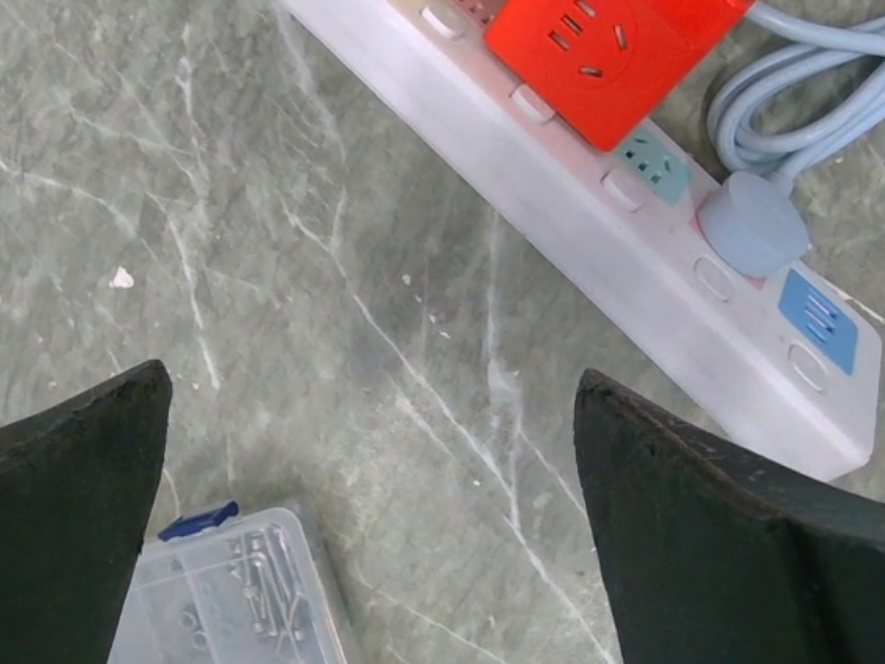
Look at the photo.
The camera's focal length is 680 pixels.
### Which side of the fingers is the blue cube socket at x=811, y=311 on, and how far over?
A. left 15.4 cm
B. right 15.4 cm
B

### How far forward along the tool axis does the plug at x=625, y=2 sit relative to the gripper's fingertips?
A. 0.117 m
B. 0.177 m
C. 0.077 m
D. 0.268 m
A

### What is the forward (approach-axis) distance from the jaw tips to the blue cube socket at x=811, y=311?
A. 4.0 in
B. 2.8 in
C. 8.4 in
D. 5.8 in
B

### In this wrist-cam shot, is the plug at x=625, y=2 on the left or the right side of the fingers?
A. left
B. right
B

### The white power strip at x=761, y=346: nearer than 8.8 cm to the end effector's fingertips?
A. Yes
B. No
B

